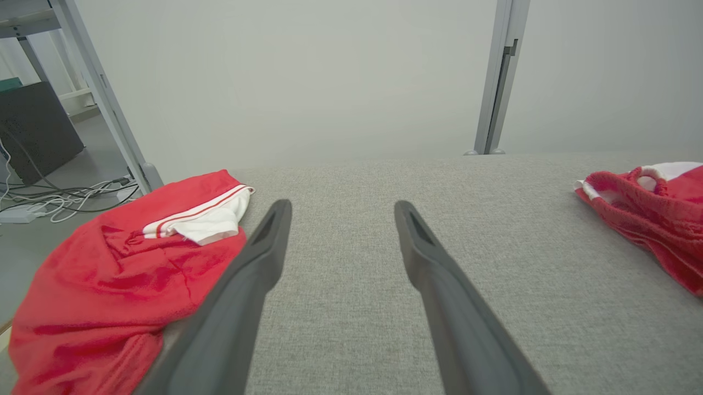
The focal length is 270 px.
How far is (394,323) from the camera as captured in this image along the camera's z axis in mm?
188

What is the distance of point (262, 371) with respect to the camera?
17.1 centimetres

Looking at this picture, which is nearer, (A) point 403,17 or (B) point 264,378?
(B) point 264,378

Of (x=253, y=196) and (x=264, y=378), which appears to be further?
(x=253, y=196)

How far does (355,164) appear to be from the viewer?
1.396 feet

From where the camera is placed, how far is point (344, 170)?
16.05 inches

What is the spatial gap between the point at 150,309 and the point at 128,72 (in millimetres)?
750

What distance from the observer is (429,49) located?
584 mm

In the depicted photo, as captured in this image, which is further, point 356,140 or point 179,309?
point 356,140

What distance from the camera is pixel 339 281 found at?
0.223m

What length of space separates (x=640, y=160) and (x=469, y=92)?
1.148ft

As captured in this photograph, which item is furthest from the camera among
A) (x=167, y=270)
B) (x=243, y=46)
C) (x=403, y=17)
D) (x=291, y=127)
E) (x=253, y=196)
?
(x=291, y=127)

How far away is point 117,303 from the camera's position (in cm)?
19.0

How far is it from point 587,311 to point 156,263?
0.317m

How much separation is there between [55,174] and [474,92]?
6.661 feet

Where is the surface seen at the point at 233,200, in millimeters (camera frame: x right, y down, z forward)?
(-134, 11, 305)

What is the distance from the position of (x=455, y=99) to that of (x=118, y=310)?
685mm

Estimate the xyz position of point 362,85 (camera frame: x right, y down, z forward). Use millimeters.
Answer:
(28, -250, 637)

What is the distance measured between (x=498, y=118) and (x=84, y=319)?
30.59 inches

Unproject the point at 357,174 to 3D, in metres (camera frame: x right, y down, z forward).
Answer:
(0.010, -0.024, 0.391)

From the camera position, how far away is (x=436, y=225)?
0.268 metres

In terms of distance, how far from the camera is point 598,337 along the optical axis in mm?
166

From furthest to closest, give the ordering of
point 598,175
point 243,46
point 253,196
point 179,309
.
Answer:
point 243,46 > point 253,196 > point 598,175 > point 179,309
